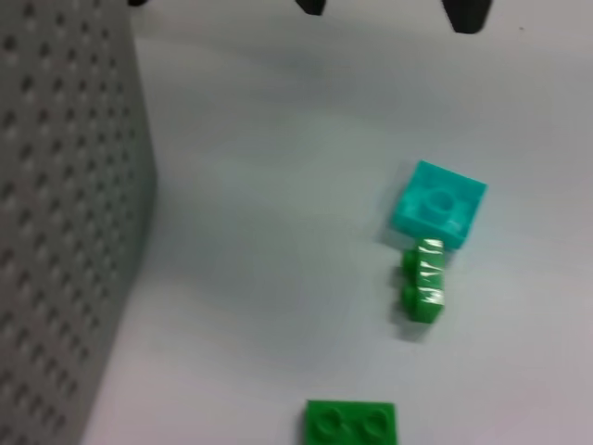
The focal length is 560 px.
[request] What distance separates point (374, 216) from the camera?
[reply] About 25.0 centimetres.
[request] What distance separates point (53, 149) from the camera?
[reply] About 13.3 centimetres.
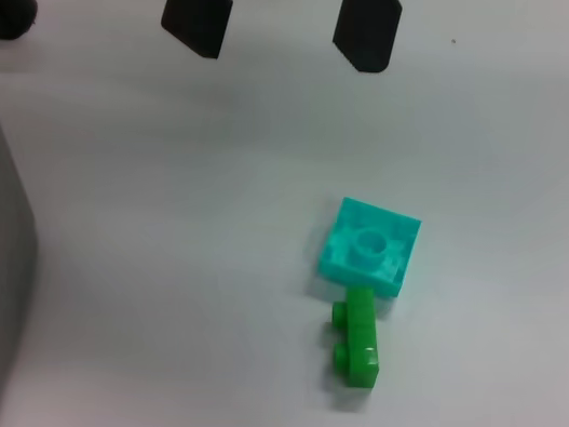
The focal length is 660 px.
[request] What distance separates point (437, 2) from the camera?
[reply] About 35.2 centimetres.
[request] What distance separates point (522, 16) from the camera?
[reply] About 34.8 centimetres.
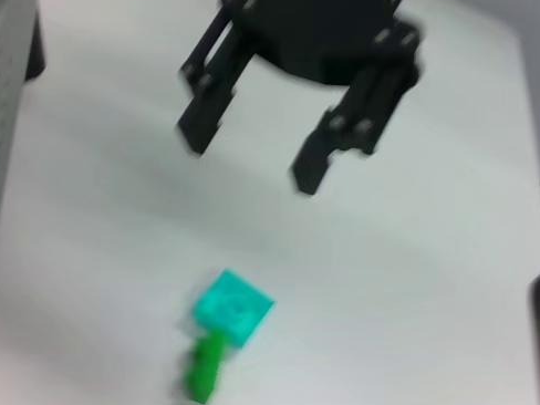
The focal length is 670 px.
[request] What distance separates point (256, 326) from the camera?
[reply] About 33.5 centimetres.
[request] What distance separates point (16, 165) from the camera?
[reply] About 36.1 centimetres.
